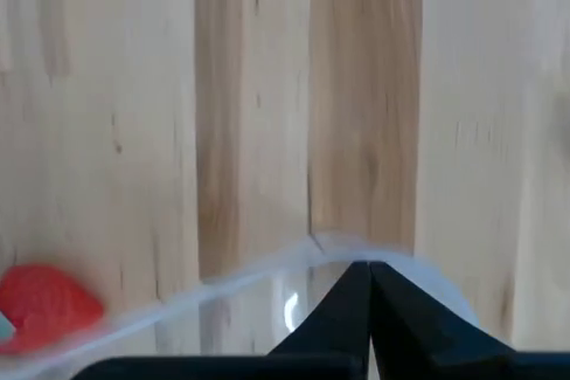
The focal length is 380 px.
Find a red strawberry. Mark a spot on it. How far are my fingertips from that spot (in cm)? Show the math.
Where the fingertips would meet: pixel (374, 276), depth ≈ 10.9 cm
Red strawberry: pixel (50, 309), depth ≈ 13.8 cm
Forward = object depth − fingertip depth = 13.8 − 10.9 = 2.9 cm
Right of the fingertips ≈ -11.6 cm
Down from the fingertips ≈ 1.8 cm
Straight-line distance = √(forward² + right² + down²) = √(2.9² + (-11.6)² + 1.8²) = 12.1 cm
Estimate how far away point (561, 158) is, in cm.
15.2
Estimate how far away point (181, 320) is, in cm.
15.3
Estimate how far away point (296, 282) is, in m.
0.15
